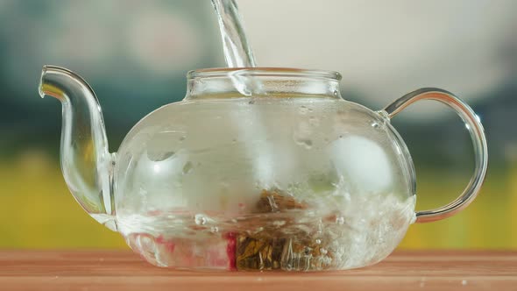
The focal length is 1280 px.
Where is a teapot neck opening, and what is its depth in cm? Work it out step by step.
Pixel: (262, 83)
Edge pixels: (188, 83), (337, 83)
Apparent size = 337 − 188 = 149 px
Real size ≈ 6.8 cm
Distance = focal length × real size / apparent size = 1280 × 6.8 / 149 = 58.4 cm
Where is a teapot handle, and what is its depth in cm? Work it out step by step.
Pixel: (475, 137)
Edge pixels: (433, 88), (466, 205)
Apparent size = √((466 − 433)² + (205 − 88)²) = 122 px
Real size ≈ 5.8 cm
Distance = focal length × real size / apparent size = 1280 × 5.8 / 122 = 60.9 cm
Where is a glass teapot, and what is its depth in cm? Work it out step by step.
Pixel: (253, 171)
Edge pixels: (60, 157), (481, 181)
Apparent size = √((481 − 60)² + (181 − 157)²) = 422 px
Real size ≈ 18.7 cm
Distance = focal length × real size / apparent size = 1280 × 18.7 / 422 = 56.7 cm
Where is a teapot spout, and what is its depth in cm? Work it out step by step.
Pixel: (83, 143)
Edge pixels: (60, 67), (108, 227)
Apparent size = √((108 − 60)² + (227 − 67)²) = 167 px
Real size ≈ 7.8 cm
Distance = focal length × real size / apparent size = 1280 × 7.8 / 167 = 59.8 cm
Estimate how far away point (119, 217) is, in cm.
58.6
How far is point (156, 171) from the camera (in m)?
0.569
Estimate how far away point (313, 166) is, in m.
0.555
